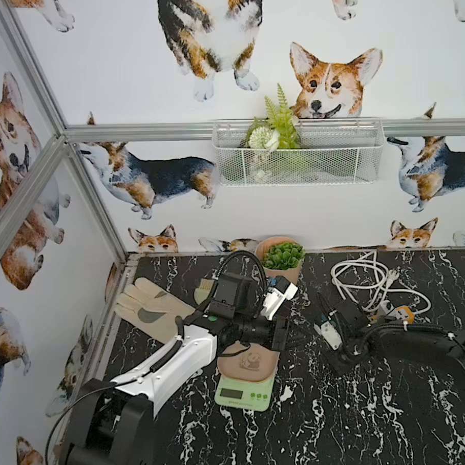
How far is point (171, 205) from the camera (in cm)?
112.8
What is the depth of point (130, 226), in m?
1.195
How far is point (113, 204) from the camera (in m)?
1.123
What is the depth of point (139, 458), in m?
0.462
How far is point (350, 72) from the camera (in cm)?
86.7
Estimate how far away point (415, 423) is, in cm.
88.8
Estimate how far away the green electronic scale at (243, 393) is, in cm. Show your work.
Opposite edges: (214, 392), (272, 394)
Real size ≈ 13.9 cm
Size in pixels = √((272 − 214)² + (394 − 392)²) = 58 px
Focal length ≈ 380 px
Depth = focal length × real size / size in pixels = 380 × 13.9 / 58 = 91.1 cm
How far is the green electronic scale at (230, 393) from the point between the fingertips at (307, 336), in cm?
25.3
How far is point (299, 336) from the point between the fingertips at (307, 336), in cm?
2.0
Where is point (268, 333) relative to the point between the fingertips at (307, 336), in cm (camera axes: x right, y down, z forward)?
-7.9, -1.5, -6.3
